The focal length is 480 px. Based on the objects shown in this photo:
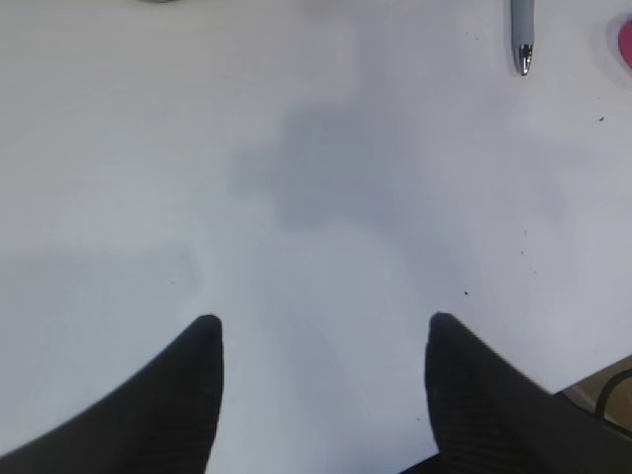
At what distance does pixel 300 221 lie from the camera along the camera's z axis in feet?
0.854

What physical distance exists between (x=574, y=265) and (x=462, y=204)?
0.073m

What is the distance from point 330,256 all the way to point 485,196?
0.095 metres

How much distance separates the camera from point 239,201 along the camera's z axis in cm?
25.7

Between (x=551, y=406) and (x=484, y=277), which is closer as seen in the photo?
(x=551, y=406)

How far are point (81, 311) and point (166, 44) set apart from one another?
0.145 metres

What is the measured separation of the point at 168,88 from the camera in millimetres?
259

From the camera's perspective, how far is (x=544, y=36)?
0.947 feet

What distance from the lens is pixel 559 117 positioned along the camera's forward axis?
285 millimetres

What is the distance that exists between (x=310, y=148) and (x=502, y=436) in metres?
0.205

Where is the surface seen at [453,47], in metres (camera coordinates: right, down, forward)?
(0.079, -0.099, 0.281)

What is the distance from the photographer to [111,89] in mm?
255

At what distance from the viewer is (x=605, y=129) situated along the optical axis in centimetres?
28.7

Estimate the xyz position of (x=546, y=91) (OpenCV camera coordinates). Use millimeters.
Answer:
(134, -75, 285)

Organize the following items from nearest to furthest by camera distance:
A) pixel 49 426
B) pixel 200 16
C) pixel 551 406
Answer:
pixel 551 406 < pixel 49 426 < pixel 200 16

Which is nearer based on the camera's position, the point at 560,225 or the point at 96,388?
the point at 96,388

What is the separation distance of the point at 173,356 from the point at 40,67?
220mm

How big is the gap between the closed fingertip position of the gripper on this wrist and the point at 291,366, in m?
0.140

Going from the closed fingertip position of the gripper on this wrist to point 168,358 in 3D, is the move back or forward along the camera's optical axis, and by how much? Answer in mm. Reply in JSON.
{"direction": "back", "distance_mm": 26}

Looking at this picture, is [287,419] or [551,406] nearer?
[551,406]

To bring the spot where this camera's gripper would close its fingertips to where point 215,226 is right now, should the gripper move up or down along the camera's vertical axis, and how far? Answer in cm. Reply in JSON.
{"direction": "up", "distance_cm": 2.9}

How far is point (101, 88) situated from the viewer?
10.02 inches

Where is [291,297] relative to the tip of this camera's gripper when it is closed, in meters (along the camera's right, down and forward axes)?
(-0.015, 0.009, 0.135)

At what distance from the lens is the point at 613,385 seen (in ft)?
0.909

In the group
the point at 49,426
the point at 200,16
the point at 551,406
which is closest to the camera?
the point at 551,406

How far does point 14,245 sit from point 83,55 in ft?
0.337

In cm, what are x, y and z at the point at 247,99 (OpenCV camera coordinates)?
(-3.7, -6.6, 26.3)
